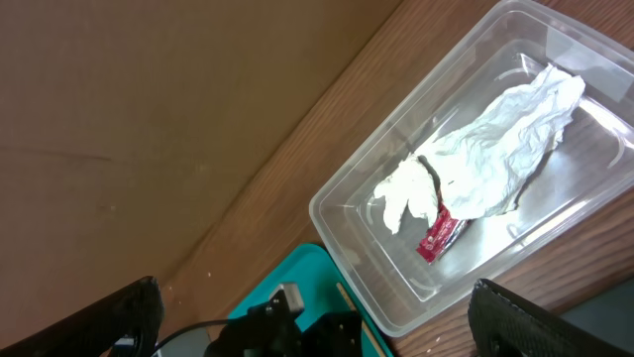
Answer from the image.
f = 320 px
<question>Please report the distance between the lens and pixel (247,235). Give it in cm.</question>
<answer>Approximately 64 cm</answer>
<question>I'd like to know the distance between pixel (494,227) and pixel (506,184). Give it in cm.</question>
<answer>Approximately 7 cm</answer>
<question>How far is pixel (406,278) from where the picture was taken? Give it in cm.</question>
<answer>Approximately 43 cm</answer>
<question>Please report the distance between the lens and pixel (506,184). Give it in cm.</question>
<answer>Approximately 33 cm</answer>
<question>What's the distance from my viewpoint to pixel (194,186)? Give it in cm.</question>
<answer>Approximately 58 cm</answer>
<question>How much further from the lens than pixel (628,200) is pixel (253,181)? Give it in cm.</question>
<answer>Approximately 34 cm</answer>
<question>Distance of pixel (494,227) from the lens? Give it in cm.</question>
<answer>Approximately 37 cm</answer>
<question>Tell me the distance between pixel (194,186) and pixel (628,200). Give it in cm.</question>
<answer>Approximately 58 cm</answer>
